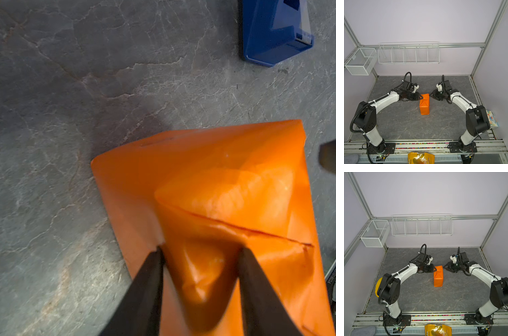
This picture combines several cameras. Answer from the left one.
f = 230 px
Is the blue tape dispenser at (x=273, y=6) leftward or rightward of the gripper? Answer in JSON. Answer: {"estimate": "right"}
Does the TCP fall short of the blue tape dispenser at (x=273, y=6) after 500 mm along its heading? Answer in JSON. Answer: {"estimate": false}
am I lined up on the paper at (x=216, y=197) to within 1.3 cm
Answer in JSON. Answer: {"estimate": false}
